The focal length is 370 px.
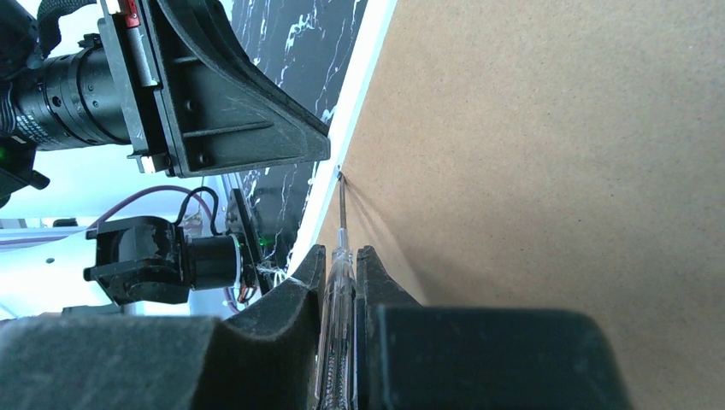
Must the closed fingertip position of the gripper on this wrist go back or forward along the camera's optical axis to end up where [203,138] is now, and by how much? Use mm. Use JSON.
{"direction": "forward", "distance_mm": 60}

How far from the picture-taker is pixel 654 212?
8.5cm

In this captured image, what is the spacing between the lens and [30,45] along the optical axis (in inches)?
7.81

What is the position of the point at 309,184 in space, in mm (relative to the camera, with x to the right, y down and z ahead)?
(-42, -20, 294)

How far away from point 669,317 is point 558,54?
73 millimetres

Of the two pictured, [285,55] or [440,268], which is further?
[285,55]

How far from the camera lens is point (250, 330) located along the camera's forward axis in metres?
0.069

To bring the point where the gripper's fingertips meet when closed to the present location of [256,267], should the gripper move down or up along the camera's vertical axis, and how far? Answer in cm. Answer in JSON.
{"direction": "down", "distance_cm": 4.8}

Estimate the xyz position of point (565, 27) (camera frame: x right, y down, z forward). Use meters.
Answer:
(0.056, -0.050, 0.101)

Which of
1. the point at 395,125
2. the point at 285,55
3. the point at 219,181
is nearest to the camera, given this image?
the point at 395,125

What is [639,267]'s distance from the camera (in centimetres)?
8.8

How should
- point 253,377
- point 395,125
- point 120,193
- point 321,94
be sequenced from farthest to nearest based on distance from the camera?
point 120,193 → point 321,94 → point 395,125 → point 253,377

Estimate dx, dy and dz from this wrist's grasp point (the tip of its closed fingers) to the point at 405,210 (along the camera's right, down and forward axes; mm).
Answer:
(26, -17, 13)

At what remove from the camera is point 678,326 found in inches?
3.21

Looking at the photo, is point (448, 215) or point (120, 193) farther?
point (120, 193)

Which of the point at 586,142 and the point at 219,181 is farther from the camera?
the point at 219,181

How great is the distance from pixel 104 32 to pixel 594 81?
214 millimetres

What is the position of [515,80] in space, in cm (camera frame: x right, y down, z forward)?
(4.8, -4.0, 11.5)

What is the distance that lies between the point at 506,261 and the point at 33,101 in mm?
269

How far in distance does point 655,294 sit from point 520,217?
0.039 m

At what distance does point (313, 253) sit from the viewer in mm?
131

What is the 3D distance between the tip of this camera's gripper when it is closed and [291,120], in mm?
91

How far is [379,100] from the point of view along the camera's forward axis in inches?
7.00

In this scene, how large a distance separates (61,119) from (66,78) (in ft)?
0.082

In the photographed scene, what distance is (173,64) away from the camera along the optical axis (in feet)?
0.630

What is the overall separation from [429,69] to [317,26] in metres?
0.166

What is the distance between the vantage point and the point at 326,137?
0.685 ft
